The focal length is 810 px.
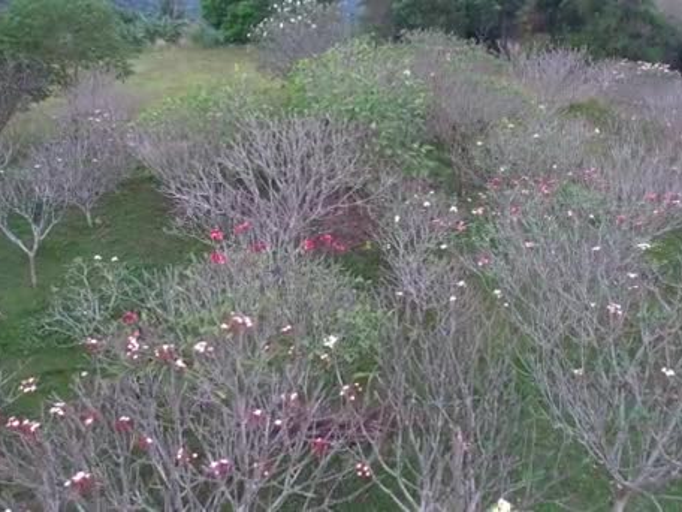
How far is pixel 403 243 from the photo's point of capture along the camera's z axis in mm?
6021

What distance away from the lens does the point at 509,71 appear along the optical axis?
40.9 feet

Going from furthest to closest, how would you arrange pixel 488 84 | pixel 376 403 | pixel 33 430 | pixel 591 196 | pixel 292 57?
pixel 292 57 > pixel 488 84 > pixel 591 196 > pixel 376 403 > pixel 33 430

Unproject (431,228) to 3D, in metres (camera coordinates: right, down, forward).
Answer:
(0.75, -0.23, 6.68)

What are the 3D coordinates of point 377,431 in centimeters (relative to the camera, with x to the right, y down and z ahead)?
(17, 81, 374)

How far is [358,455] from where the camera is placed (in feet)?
13.5

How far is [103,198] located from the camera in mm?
9202

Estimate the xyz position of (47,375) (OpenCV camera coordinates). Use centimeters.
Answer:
(-207, 84, 576)

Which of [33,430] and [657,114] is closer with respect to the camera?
[33,430]

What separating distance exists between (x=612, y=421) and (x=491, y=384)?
27.2 inches

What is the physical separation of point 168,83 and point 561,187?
511 inches

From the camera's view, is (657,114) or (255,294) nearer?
(255,294)

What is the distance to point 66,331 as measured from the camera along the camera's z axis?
605cm

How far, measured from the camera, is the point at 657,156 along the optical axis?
23.0ft

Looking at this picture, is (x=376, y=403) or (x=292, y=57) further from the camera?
(x=292, y=57)

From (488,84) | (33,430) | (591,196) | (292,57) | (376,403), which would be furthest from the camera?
(292,57)

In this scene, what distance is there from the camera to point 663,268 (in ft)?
21.8

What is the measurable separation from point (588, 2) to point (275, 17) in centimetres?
828

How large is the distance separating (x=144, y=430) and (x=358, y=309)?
1.76 m

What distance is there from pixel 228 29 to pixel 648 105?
16181 millimetres

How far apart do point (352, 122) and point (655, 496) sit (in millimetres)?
4566

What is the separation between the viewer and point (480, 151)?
316 inches

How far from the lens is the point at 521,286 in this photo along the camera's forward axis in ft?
17.7
